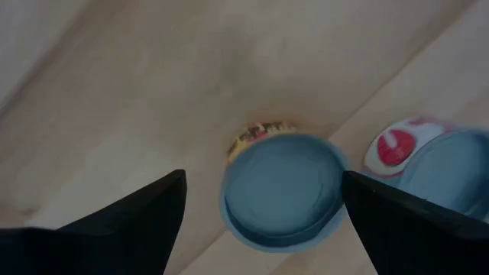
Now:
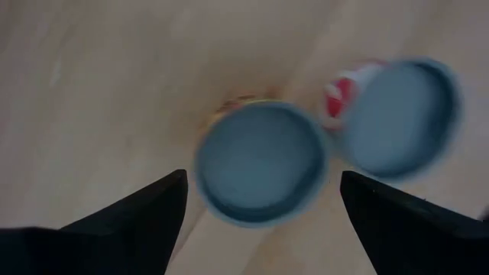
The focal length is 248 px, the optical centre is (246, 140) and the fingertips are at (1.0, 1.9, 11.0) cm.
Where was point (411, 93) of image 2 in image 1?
[462, 159]
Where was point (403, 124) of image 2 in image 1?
[448, 185]
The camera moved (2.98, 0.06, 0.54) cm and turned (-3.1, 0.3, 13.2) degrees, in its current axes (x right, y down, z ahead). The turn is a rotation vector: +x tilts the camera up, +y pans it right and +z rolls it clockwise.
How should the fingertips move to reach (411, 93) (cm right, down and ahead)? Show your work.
In image 1: (462, 159)
Lens distortion: small
With the camera's turn undone = (462, 159) rotated by (3.1, -0.3, -13.2) degrees = (457, 96)
Disparity in x = 457 - 411 = 46 px
Pixels from centre = 457 - 246 = 211 px
Depth = (focal length * move right - pixels from centre * move ahead) / disparity = (248 * 2.98 - 211 * 0.54) / 46 = (739.04 - 113.94) / 46 = 625.1 / 46 = 13.6 cm
Right of the camera ~ 9.2 cm
Down from the camera ~ -2.6 cm
From the fingertips = (right, down, depth) - fingertips = (9.2, -2.6, 13.6) - (1.0, 1.9, 11.0) = (8.2, -4.5, 2.6) cm
Between the fingers? no
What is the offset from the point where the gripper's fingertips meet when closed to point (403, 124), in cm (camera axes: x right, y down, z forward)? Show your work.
In image 1: (448, 185)
Lens distortion: small
With the camera's turn undone = (448, 185) rotated by (3.1, -0.3, -13.2) degrees = (449, 125)
Disparity in x = 449 - 403 = 46 px
Pixels from centre = 449 - 246 = 203 px
Depth = (focal length * move right - pixels from centre * move ahead) / disparity = (248 * 2.98 - 203 * 0.54) / 46 = (739.04 - 109.62) / 46 = 629.42 / 46 = 13.7 cm
Right of the camera = (x - centre x) * depth / focal length = (403 - 246) * 13.7 / 248 = 8.7 cm
Down from the camera = (y - centre y) * depth / focal length = (124 - 140) * 13.7 / 248 = -0.9 cm
From the fingertips = (right, down, depth) - fingertips = (8.7, -0.9, 13.7) - (1.0, 1.9, 11.0) = (7.7, -2.8, 2.7) cm
Between the fingers? no
